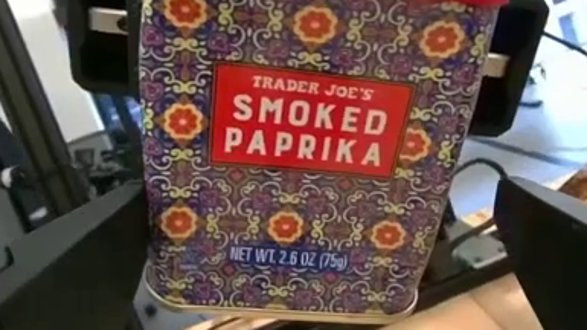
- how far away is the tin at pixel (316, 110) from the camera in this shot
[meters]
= 0.086
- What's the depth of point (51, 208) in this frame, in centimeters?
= 51.3
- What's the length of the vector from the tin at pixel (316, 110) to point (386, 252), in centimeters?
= 3.8
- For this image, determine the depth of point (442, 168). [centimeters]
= 9.4
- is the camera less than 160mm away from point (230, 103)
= yes
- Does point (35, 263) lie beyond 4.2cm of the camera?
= yes
